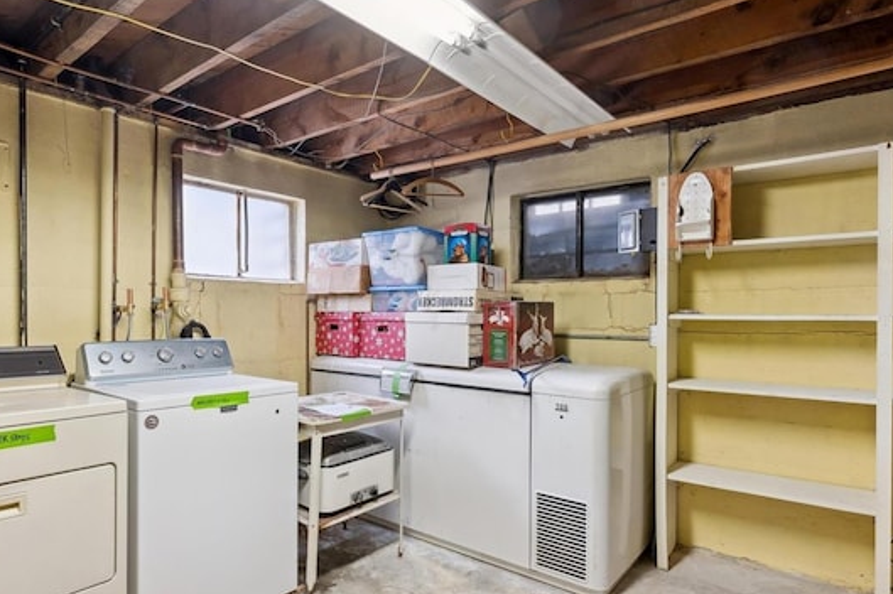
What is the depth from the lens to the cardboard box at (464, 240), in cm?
333.8
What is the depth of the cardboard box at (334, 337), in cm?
355.5
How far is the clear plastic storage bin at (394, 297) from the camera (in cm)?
333.6
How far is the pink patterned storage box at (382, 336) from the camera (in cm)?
333.0
